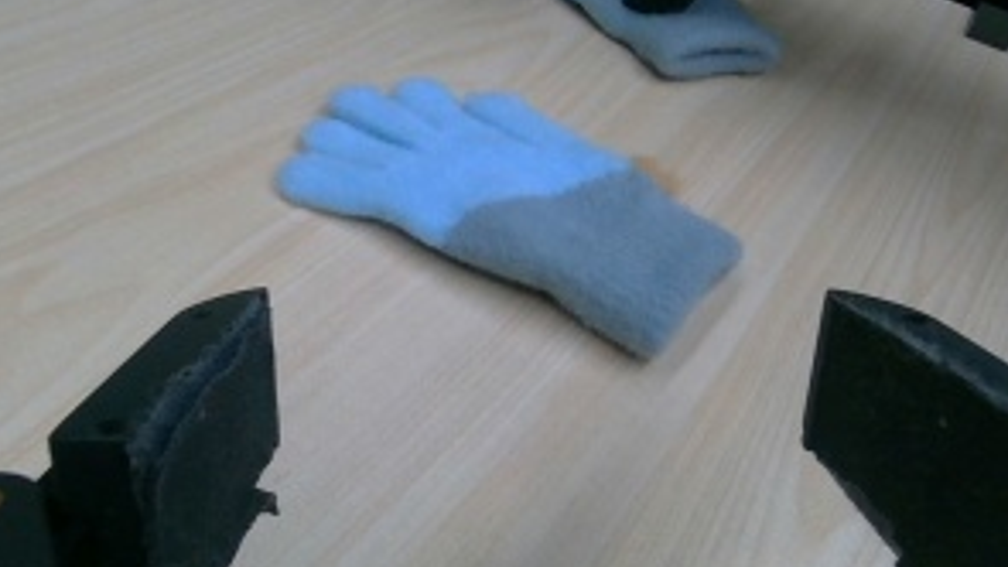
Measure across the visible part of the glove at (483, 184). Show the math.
True span ~ 13.2 cm
Endpoints: (331, 116), (711, 286)
Apparent span = sqrt((711 - 331)**2 + (286 - 116)**2) = 416 px
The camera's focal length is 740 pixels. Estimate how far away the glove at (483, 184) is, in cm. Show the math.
Depth = focal length * true span / apparent span = 740 * 13.2 / 416 = 23.5 cm
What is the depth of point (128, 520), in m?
0.063
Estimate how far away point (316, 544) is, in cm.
15.3
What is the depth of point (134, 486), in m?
0.062
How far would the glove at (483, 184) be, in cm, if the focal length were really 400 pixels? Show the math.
Depth = focal length * true span / apparent span = 400 * 13.2 / 416 = 12.7 cm
